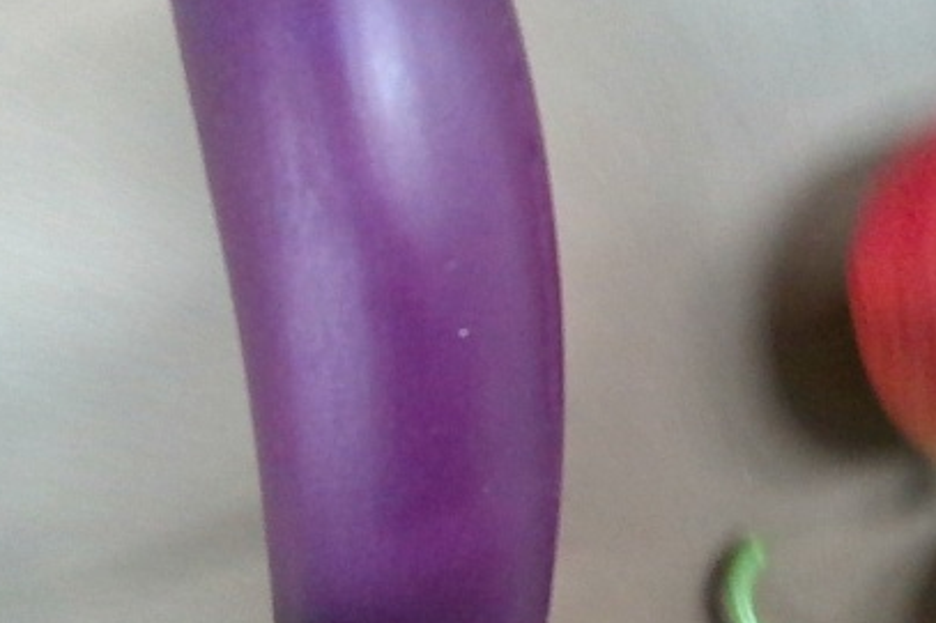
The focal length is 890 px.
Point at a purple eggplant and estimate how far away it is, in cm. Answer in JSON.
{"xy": [353, 49], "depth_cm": 8.5}
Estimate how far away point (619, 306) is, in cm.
20.0
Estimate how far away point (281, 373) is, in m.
0.098
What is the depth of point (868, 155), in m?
0.193
